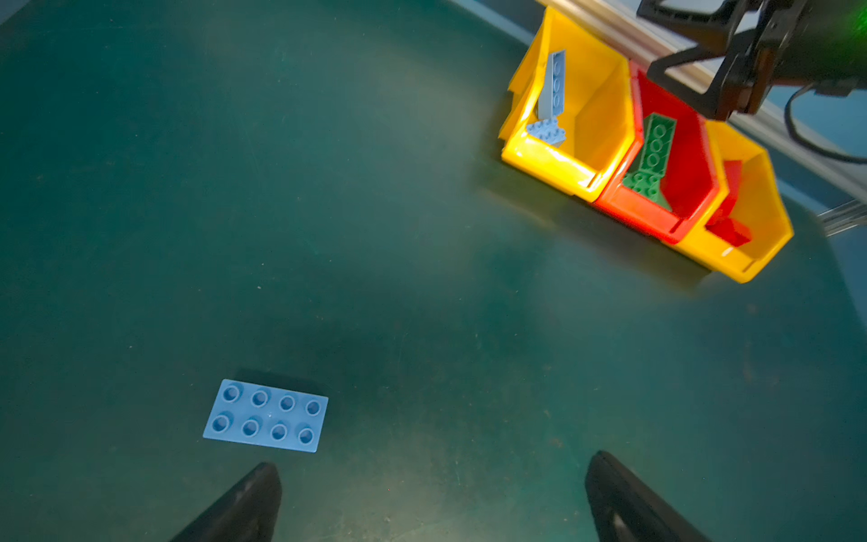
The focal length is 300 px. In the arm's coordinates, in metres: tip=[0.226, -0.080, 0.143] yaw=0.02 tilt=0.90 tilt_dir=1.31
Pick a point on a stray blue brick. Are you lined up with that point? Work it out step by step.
Stray blue brick: pixel (257, 414)
Where the gripper would land, going straight down: (358, 446)
Offset right in the picture ≈ -0.065 m
Offset up in the picture ≈ 0.019 m
Picture right, in the arm's axes = (cos(yaw), sin(yaw)) = (cos(0.02), sin(0.02)) = (1.000, 0.020)
Picture up, in the arm's axes = (-sin(yaw), cos(yaw)) = (-0.020, 1.000)
Move = offset right · picture right + offset up · picture up = -0.065 · (1.000, 0.020) + 0.019 · (-0.020, 1.000) = (-0.065, 0.018) m
Target = tip + move = (0.226, -0.080) + (-0.065, 0.018) = (0.161, -0.062) m
Distance to move = √((-0.065)² + 0.018²) = 0.067 m
Lined up (within 0.02 m)? 0.067 ≥ 0.02, so no
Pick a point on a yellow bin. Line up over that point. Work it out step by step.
Yellow bin: pixel (600, 121)
Where the gripper would land, going straight down: (358, 446)
Offset right in the picture ≈ 0.259 m
Offset up in the picture ≈ 0.332 m
Picture right, in the arm's axes = (cos(yaw), sin(yaw)) = (cos(0.02), sin(0.02)) = (1.000, 0.020)
Picture up, in the arm's axes = (-sin(yaw), cos(yaw)) = (-0.020, 1.000)
Move = offset right · picture right + offset up · picture up = 0.259 · (1.000, 0.020) + 0.332 · (-0.020, 1.000) = (0.252, 0.337) m
Target = tip + move = (0.226, -0.080) + (0.252, 0.337) = (0.478, 0.257) m
Distance to move = √(0.252² + 0.337²) = 0.421 m
Already lined up (within 0.02 m)? 0.421 ≥ 0.02, so no
